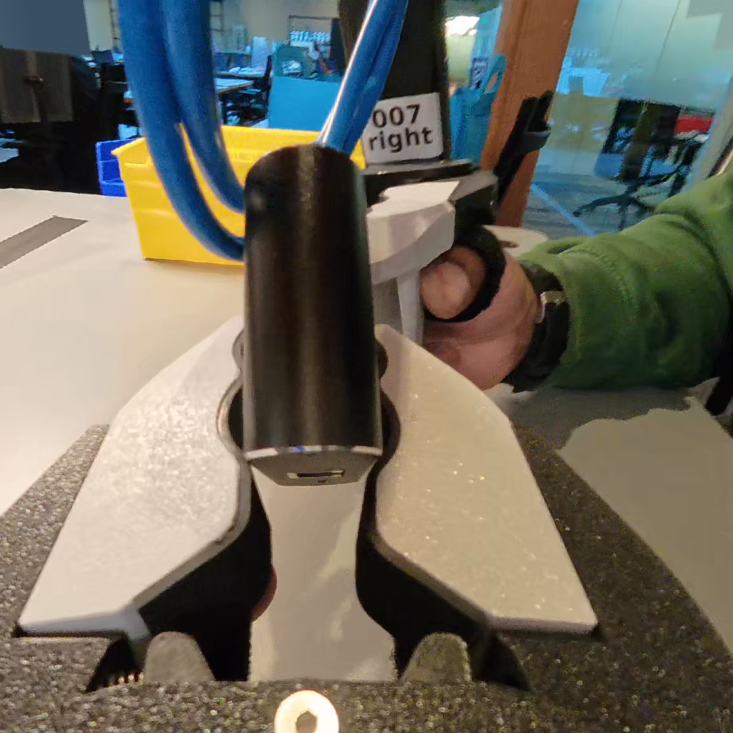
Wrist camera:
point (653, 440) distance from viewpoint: 32.9cm.
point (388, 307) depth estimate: 20.5cm.
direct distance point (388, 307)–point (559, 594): 14.7cm.
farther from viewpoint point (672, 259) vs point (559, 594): Point (672, 259).
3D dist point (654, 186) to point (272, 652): 510.9cm.
